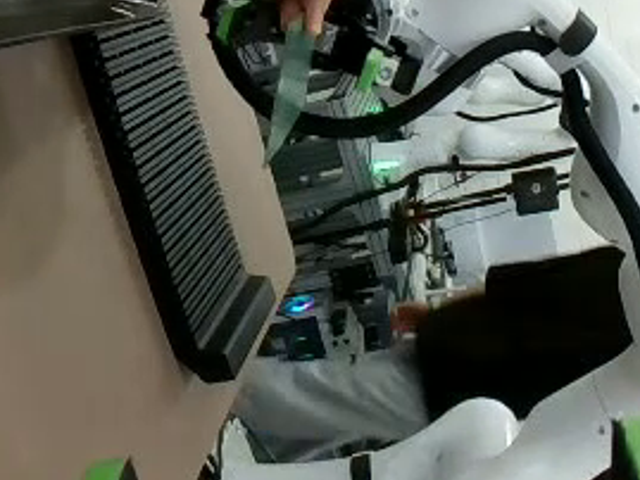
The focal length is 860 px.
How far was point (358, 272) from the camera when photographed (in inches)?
108.29

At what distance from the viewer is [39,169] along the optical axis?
598 mm

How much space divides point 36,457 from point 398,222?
214.2cm

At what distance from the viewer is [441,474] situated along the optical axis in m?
1.017

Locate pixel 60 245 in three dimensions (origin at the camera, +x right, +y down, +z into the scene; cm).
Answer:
(-18.9, 0.5, 61.1)

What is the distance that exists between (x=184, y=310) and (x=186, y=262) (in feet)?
0.162

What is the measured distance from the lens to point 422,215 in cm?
268.5

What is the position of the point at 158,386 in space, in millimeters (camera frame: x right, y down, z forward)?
(-137, 124, 715)

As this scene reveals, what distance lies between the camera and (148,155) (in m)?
0.740

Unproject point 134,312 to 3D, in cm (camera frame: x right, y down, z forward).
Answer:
(-15.4, 6.0, 70.3)

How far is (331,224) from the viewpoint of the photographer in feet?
8.597

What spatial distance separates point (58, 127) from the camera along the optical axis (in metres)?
0.635

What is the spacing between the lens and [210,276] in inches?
32.49

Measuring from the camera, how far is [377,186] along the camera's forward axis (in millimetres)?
2523

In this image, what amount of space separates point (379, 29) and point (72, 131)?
0.250 meters
